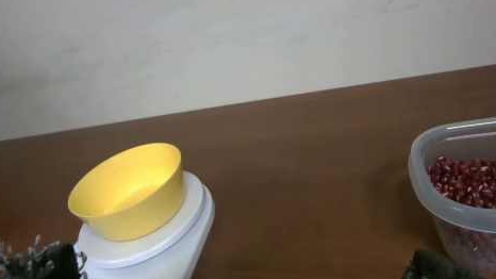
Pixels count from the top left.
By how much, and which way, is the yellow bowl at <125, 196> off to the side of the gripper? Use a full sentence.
The left-right offset of the yellow bowl at <125, 196> with respect to the end effector is 14.3 cm left.
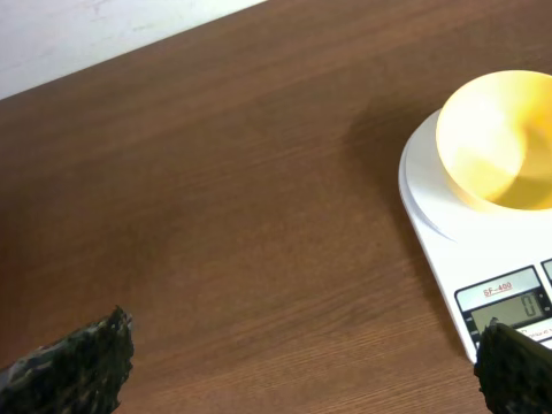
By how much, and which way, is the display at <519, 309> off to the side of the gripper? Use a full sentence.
The left-right offset of the display at <519, 309> with respect to the end effector is 16.4 cm right.
